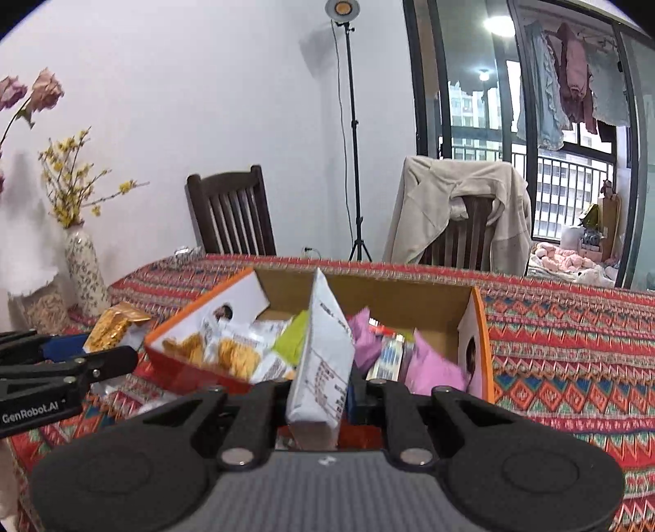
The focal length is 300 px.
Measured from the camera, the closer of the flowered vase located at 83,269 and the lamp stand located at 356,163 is the flowered vase.
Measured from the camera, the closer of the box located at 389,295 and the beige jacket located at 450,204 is the box.
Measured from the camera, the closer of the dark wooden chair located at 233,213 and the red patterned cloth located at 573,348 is the red patterned cloth.
